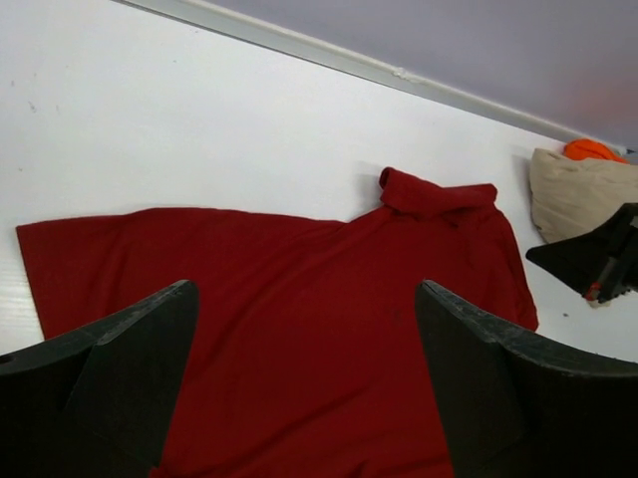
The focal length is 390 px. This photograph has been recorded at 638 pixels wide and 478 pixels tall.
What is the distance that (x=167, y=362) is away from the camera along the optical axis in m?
0.120

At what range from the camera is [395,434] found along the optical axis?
43.2 centimetres

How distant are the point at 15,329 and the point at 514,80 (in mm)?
650

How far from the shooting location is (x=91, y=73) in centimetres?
38.0

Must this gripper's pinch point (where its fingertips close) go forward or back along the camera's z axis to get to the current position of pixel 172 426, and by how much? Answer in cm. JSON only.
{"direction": "forward", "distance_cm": 19.7}

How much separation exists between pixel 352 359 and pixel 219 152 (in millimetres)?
269

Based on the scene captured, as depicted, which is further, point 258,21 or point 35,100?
point 258,21

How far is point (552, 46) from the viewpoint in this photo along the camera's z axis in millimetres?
475

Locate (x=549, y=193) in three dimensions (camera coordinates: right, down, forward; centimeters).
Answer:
(33.6, -7.5, 57.1)

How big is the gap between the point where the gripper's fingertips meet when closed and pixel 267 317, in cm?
26.4

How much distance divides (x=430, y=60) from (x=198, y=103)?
0.304 m

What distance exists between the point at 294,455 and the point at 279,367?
0.087 meters

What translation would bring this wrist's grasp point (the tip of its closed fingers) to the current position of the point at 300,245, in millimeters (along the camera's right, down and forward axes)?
(-18, -15, 282)

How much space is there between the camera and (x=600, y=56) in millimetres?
489

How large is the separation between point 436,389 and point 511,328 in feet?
0.140

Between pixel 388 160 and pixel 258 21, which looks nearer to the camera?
pixel 258 21

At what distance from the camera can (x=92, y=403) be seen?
81 mm

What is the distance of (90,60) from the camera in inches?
15.03

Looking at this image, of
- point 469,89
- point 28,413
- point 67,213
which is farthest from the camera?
point 469,89

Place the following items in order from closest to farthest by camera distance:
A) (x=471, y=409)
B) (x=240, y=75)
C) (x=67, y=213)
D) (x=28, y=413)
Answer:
(x=28, y=413), (x=471, y=409), (x=67, y=213), (x=240, y=75)

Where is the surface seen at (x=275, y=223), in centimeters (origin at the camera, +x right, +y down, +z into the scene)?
(-5.1, -2.3, 42.8)

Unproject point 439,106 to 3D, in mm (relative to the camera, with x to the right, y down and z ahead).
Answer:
(170, -201, 562)

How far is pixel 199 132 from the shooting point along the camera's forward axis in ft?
1.360

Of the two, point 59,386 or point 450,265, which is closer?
point 59,386

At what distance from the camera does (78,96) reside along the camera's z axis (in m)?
0.372

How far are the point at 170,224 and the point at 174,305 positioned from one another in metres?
0.279

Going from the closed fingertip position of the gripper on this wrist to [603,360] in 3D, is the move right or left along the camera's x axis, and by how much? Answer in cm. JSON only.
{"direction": "right", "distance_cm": 5.9}
